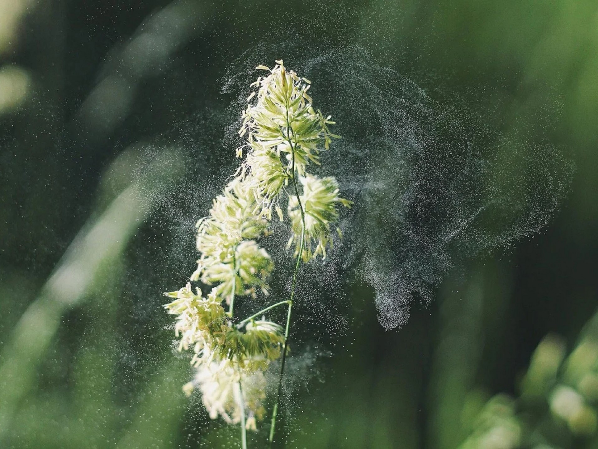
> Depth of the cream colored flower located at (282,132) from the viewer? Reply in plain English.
In this image, the depth of the cream colored flower located at (282,132) is roughly 15.0 centimetres.
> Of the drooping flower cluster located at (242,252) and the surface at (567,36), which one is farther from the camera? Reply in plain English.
For the surface at (567,36) versus the drooping flower cluster located at (242,252), the deeper object is the surface at (567,36).
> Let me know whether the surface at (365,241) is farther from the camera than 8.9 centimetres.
Yes
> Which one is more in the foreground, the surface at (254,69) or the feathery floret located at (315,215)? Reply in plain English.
When the surface at (254,69) and the feathery floret located at (315,215) are compared by distance to the camera, the closer is the feathery floret located at (315,215).
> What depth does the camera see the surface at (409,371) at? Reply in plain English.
Relative to the camera, the surface at (409,371) sits at a depth of 19.3 centimetres.
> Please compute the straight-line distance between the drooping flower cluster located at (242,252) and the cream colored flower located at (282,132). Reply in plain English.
Taking depth into account, the drooping flower cluster located at (242,252) and the cream colored flower located at (282,132) are 2.8 centimetres apart.
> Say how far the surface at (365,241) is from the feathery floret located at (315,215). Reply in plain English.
The direct distance between the surface at (365,241) and the feathery floret located at (315,215) works out to 4.5 centimetres.
